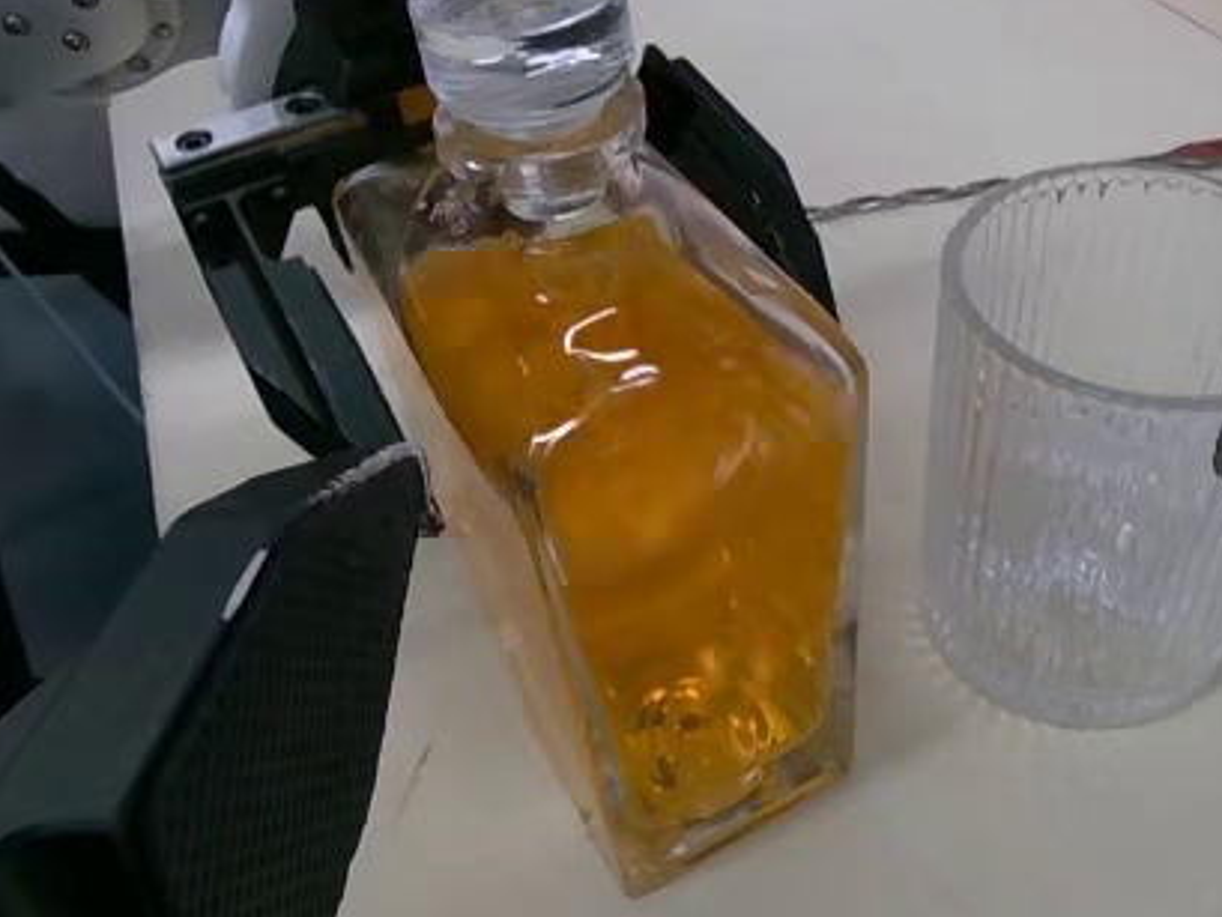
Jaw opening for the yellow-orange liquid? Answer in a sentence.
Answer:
A gripper closing on the yellow-orange liquid needs an opening of about 48 millimetres.
